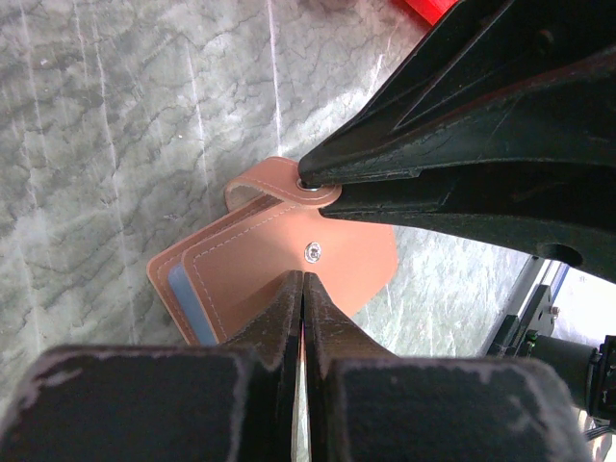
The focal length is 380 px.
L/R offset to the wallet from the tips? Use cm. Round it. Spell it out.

Left three centimetres.

